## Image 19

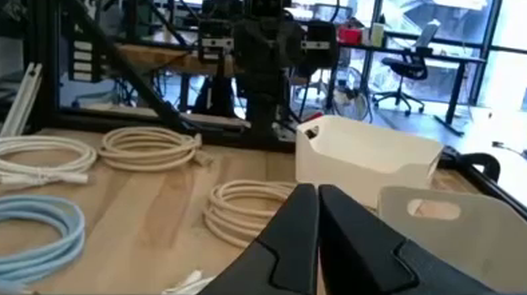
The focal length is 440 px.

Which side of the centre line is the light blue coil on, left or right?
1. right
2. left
2. left
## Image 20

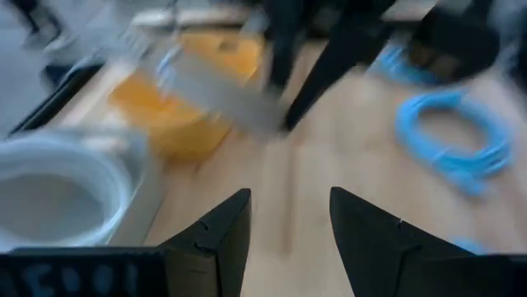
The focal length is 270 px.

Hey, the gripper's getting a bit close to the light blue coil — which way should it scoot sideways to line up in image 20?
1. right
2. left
1. right
